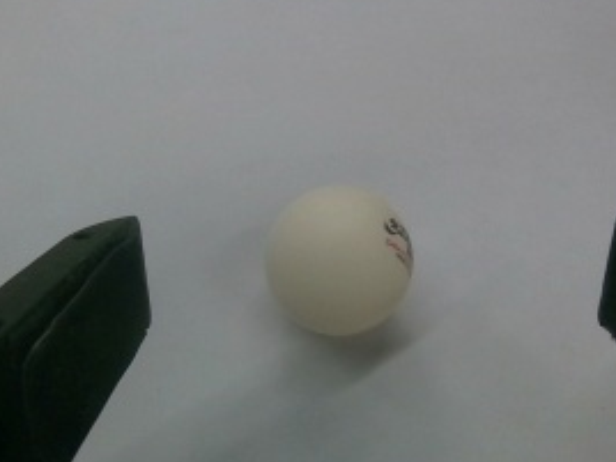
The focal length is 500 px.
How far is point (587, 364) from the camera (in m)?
0.145
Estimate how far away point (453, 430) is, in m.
0.129
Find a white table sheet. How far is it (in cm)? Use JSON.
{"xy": [479, 77], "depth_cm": 24.6}
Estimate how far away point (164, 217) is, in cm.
16.9
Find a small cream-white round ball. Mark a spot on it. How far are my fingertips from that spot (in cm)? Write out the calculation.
Where the fingertips would meet: at (366, 238), depth ≈ 11.4 cm
Small cream-white round ball: at (339, 260), depth ≈ 11.9 cm
Forward = object depth − fingertip depth = 11.9 − 11.4 = 0.5 cm
Right of the fingertips ≈ -0.6 cm
Down from the fingertips ≈ 0.6 cm
Distance = √(forward² + right² + down²) = √(0.5² + (-0.6)² + 0.6²) = 1.0 cm
